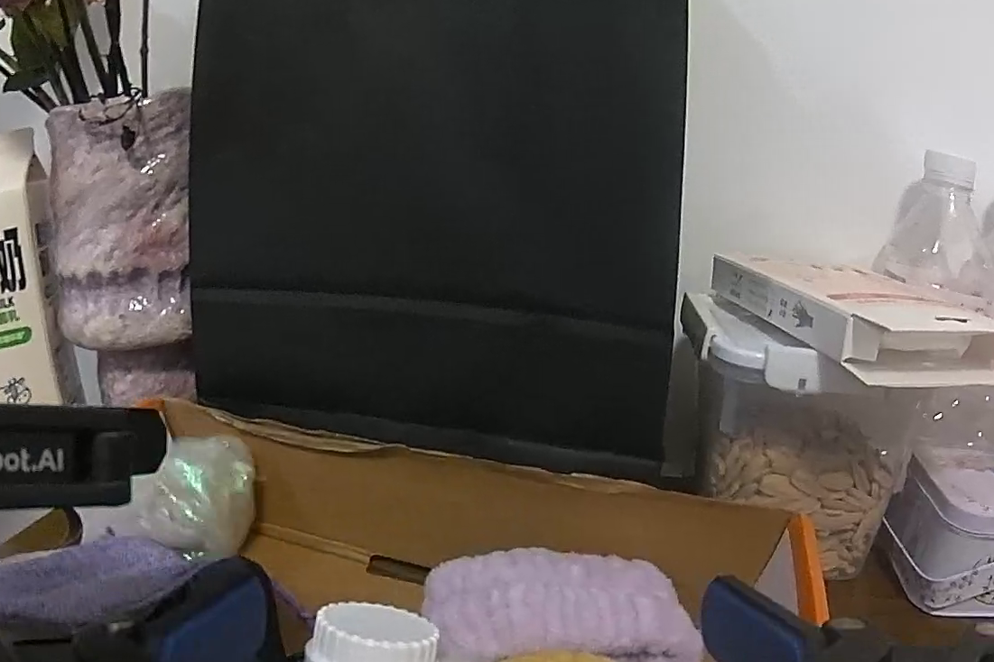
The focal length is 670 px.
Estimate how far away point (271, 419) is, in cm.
31.8
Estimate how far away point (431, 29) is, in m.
0.259
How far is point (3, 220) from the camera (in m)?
0.306
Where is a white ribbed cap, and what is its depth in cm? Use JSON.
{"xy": [365, 649], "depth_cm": 17.7}
